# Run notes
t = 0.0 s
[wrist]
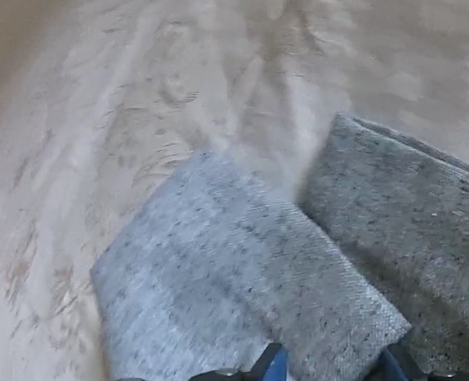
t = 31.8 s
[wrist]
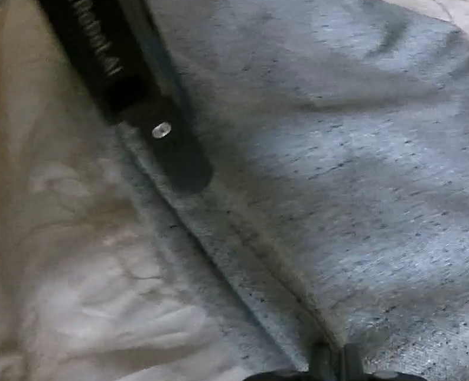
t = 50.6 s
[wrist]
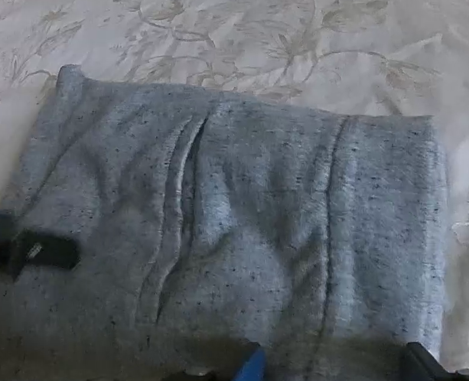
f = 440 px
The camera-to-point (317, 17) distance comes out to 40 cm.
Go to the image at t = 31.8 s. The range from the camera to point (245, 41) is 24 cm.
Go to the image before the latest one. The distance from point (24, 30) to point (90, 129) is 12 cm.
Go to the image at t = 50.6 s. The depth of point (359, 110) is 31 cm.
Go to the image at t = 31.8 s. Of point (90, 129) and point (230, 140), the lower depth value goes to point (230, 140).
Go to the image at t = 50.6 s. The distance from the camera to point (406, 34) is 35 cm.
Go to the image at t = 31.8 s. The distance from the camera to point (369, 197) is 18 cm.
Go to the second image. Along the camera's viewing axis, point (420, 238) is 17 cm out.
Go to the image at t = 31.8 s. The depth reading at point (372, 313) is 15 cm.
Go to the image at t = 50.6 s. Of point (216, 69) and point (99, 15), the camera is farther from point (99, 15).
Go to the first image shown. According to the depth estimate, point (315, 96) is 19 cm from the camera.
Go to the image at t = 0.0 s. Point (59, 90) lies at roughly 37 cm from the camera.
